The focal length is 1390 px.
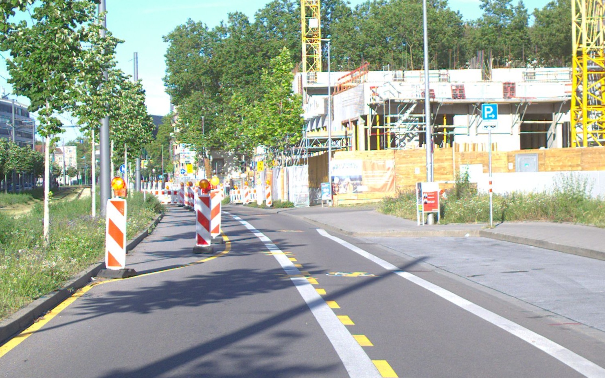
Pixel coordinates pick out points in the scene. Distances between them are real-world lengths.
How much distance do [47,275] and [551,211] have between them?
2475 centimetres

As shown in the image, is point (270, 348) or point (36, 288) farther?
point (36, 288)

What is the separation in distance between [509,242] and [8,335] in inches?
810

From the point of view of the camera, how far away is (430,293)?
1884cm

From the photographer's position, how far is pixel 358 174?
71.9 metres

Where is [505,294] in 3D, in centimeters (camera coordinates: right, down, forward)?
(274, 142, 1884)

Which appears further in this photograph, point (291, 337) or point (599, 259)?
point (599, 259)

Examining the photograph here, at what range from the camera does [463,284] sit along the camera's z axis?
20.6 m

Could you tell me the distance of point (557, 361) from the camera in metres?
11.7

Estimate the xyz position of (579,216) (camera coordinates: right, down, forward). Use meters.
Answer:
(7.39, 0.72, 37.21)

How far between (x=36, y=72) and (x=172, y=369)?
17.4 meters

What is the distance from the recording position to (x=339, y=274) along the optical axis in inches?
895

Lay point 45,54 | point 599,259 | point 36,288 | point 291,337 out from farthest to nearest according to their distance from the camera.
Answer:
point 45,54 → point 599,259 → point 36,288 → point 291,337

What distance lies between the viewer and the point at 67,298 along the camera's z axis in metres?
16.9

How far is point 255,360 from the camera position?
11811 mm

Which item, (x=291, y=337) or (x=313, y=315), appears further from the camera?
(x=313, y=315)

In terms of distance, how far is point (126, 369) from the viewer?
1100 centimetres

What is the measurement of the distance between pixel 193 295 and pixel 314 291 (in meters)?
1.79

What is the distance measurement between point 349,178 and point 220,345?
5925cm

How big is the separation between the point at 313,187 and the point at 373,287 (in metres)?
56.6

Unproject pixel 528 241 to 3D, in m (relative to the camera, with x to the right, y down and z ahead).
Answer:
(5.04, 1.17, 31.09)

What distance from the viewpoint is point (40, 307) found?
49.7ft

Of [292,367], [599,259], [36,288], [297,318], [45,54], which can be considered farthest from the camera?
[45,54]
